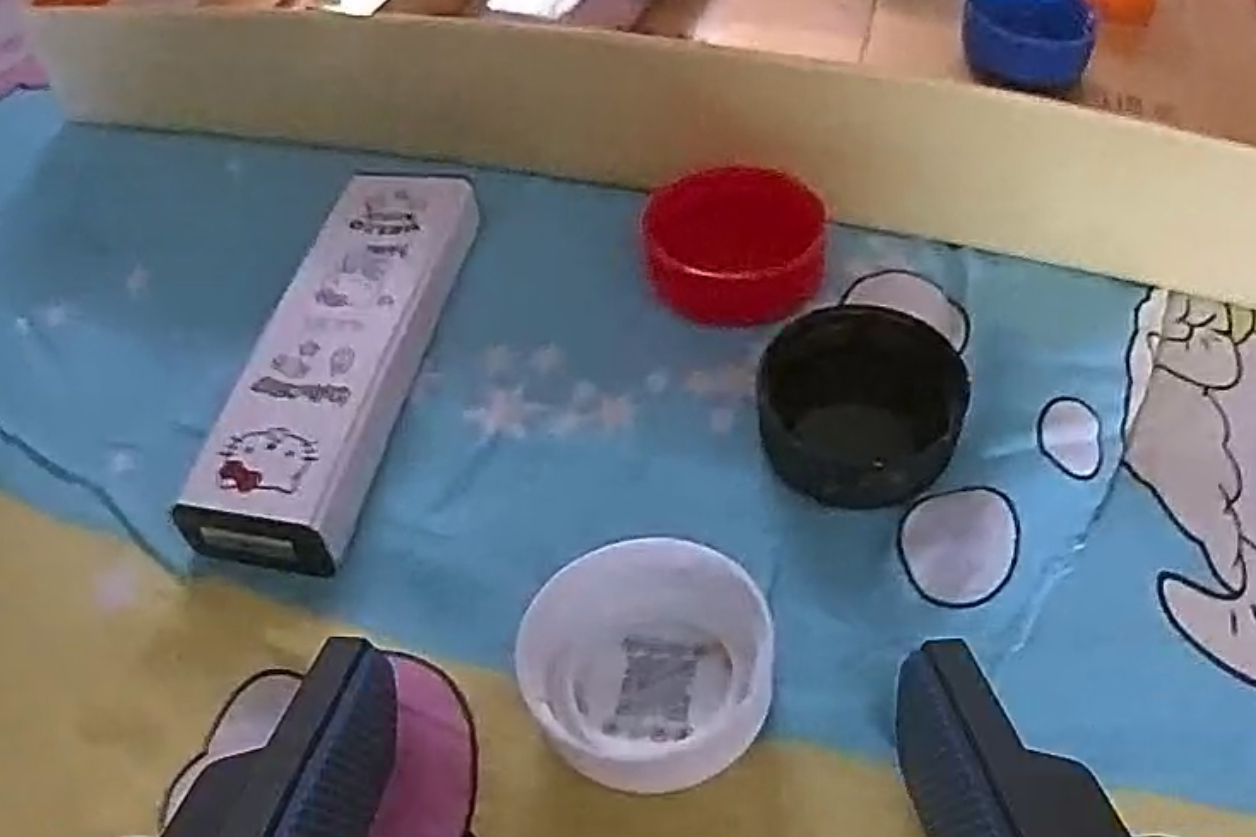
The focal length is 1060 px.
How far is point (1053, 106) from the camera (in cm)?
15.5
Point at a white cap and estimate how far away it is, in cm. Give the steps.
Location: (640, 652)
Opposite edges: (645, 538), (645, 793)
Size in the image = 793 - 538 = 255 px
Real size ≈ 3.1 cm
Depth = focal length * real size / size in the image = 1060 * 3.1 / 255 = 12.9 cm
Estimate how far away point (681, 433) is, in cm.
15.6
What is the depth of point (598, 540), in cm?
14.5
